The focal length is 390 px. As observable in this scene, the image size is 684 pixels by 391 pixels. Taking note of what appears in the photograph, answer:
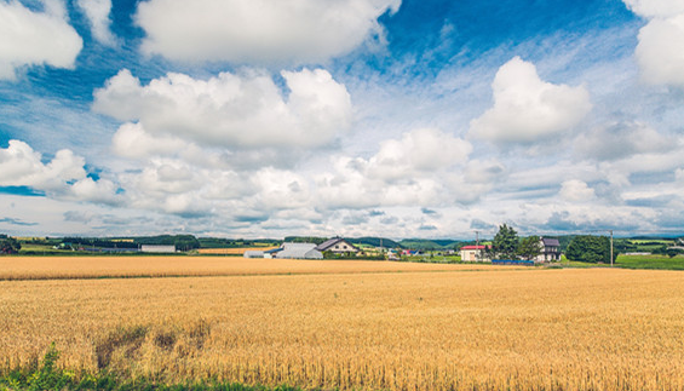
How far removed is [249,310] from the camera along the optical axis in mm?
20188

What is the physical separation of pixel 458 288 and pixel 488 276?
20339 mm

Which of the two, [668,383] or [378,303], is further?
[378,303]

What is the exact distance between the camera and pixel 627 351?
12.2m

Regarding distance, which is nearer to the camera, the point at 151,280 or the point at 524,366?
the point at 524,366

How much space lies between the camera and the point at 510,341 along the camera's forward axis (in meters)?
12.8

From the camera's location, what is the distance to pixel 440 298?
86.9 ft

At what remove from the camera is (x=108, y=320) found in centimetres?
1641

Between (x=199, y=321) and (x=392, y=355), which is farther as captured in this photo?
(x=199, y=321)

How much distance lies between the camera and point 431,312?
64.0ft

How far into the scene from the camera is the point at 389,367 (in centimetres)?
962

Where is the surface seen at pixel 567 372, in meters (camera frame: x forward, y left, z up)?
(9.25, -5.40, -4.27)

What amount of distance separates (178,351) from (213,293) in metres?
18.0

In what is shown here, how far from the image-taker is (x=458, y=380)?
8822mm

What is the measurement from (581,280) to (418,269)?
27.9 metres

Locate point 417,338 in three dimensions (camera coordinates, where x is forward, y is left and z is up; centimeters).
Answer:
(1327, -258, -496)

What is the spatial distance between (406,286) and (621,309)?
661 inches

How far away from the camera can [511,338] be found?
13.3 m

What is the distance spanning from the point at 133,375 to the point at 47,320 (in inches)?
412

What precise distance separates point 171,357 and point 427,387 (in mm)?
6964

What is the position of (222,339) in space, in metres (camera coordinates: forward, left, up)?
(13.19, 4.10, -4.97)

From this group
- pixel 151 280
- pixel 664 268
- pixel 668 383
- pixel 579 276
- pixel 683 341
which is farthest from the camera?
pixel 664 268

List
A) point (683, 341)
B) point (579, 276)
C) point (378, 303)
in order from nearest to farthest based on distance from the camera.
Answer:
1. point (683, 341)
2. point (378, 303)
3. point (579, 276)
